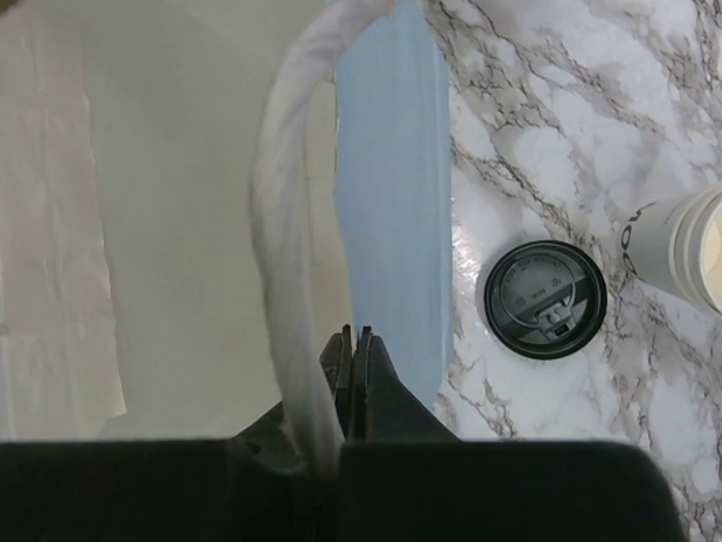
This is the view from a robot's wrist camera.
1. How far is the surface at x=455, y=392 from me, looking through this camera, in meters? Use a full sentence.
From the viewpoint of this photo, the surface at x=455, y=392 is 0.441 meters away.
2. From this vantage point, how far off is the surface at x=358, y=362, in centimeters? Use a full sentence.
From the viewpoint of this photo, the surface at x=358, y=362 is 12.1 centimeters away.
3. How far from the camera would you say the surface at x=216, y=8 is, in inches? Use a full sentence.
The estimated depth of the surface at x=216, y=8 from the camera is 10.0 inches.
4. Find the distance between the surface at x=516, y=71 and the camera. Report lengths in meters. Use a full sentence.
The surface at x=516, y=71 is at a depth of 0.414 meters.
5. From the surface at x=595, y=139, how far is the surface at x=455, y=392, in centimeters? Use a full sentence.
Taking depth into account, the surface at x=595, y=139 and the surface at x=455, y=392 are 23.2 centimeters apart.
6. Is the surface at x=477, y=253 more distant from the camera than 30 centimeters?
Yes.
